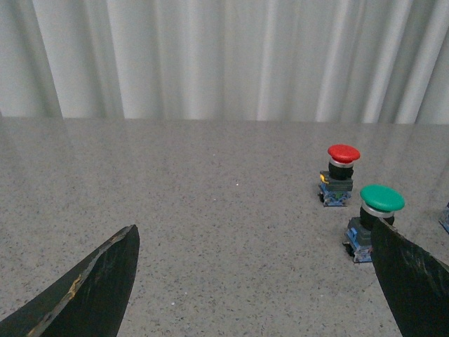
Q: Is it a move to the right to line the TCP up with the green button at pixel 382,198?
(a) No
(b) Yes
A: b
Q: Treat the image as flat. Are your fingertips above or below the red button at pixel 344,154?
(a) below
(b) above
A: a
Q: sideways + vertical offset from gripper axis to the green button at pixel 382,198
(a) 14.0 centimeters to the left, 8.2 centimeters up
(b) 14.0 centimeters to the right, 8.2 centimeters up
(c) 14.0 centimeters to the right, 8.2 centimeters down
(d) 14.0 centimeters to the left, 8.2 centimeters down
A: c
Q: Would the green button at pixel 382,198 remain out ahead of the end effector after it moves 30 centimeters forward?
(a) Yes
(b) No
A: b
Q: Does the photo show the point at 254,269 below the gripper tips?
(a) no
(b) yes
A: b
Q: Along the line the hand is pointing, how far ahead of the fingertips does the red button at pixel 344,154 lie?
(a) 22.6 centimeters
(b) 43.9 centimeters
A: a
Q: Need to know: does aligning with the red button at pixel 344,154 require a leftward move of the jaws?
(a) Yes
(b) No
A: b
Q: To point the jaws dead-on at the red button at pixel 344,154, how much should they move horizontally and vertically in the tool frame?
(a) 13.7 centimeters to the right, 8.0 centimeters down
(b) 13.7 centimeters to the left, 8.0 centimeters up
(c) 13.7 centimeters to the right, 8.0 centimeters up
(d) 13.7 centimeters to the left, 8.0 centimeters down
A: a
